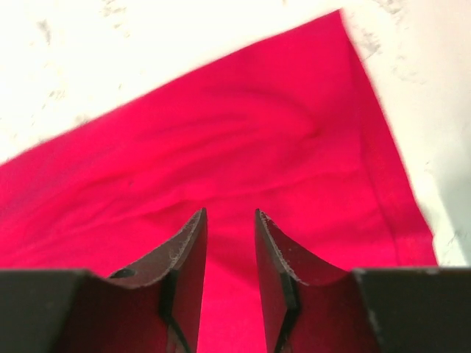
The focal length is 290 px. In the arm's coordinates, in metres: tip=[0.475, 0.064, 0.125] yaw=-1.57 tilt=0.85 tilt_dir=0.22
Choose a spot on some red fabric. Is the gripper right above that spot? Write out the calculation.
Red fabric: at (277, 129)
Spot straight below the gripper: (260, 195)
Error right in the image ≈ 0.014 m
Error up in the image ≈ 0.058 m
Image right, in the arm's axes = (cos(yaw), sin(yaw)) = (cos(-1.57), sin(-1.57)) = (0.001, -1.000)
Image up, in the arm's axes = (-sin(yaw), cos(yaw)) = (1.000, 0.001)
Move = error right · image right + error up · image up = 0.014 · (0.001, -1.000) + 0.058 · (1.000, 0.001) = (0.058, -0.014) m
New position = tip + move = (0.475, 0.064) + (0.058, -0.014) = (0.533, 0.050) m
Length of the move = √(0.058² + (-0.014)²) = 0.060 m
Lined up (within 0.02 m)? 0.060 ≥ 0.02, so no
